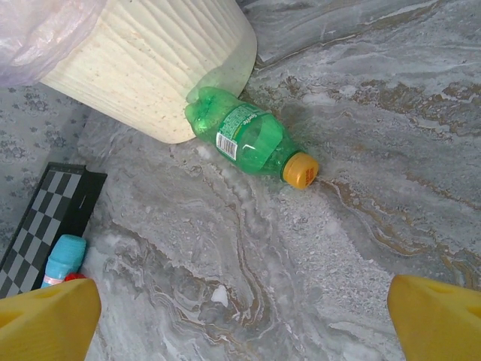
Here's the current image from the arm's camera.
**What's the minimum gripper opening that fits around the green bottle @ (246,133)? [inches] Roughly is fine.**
2

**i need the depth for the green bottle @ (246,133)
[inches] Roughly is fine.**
10

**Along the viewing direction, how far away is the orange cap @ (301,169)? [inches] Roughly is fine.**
10

